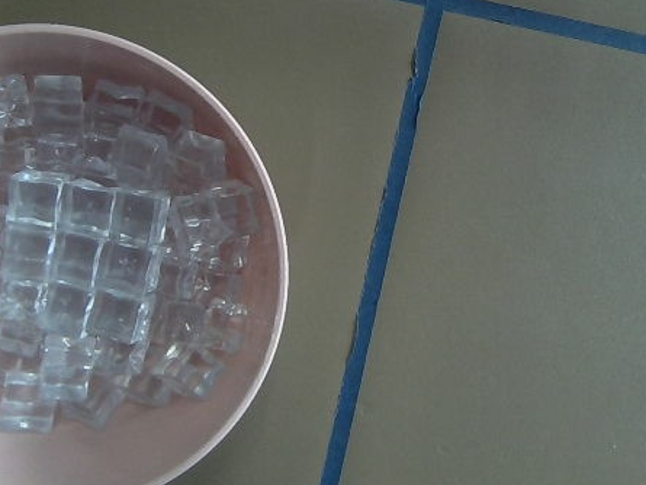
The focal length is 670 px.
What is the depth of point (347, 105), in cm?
37.0
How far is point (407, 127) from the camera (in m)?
0.371
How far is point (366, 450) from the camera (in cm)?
37.6
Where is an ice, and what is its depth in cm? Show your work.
Pixel: (26, 411)
Opposite edges: (23, 432), (31, 373)
Size in pixels = √((31 - 23)² + (432 - 373)²) = 60 px
Real size ≈ 2.8 cm
Depth = focal length × real size / size in pixels = 670 × 2.8 / 60 = 31.3 cm
